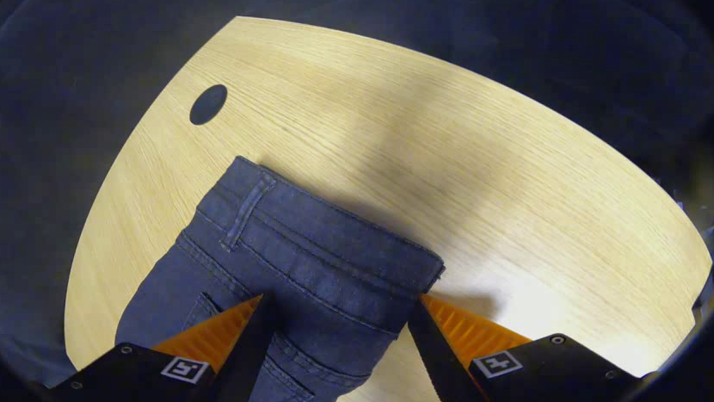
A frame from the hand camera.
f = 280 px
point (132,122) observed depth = 297 millimetres
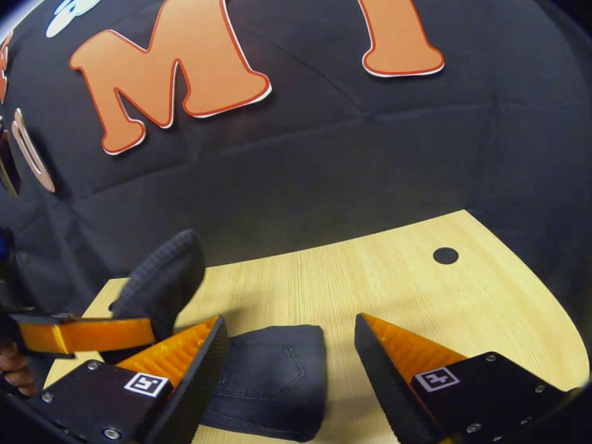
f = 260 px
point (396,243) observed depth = 498 millimetres
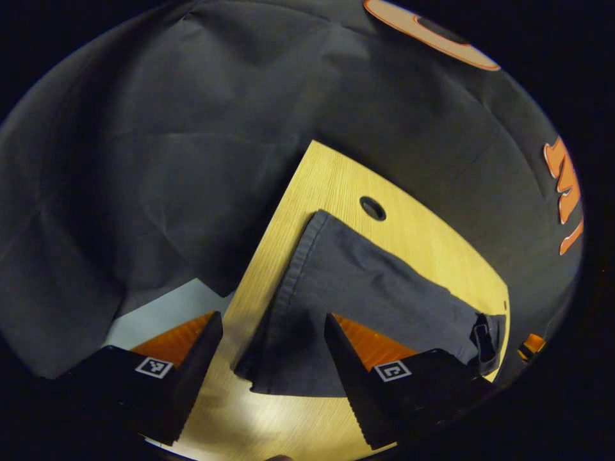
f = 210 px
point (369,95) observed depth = 297 millimetres
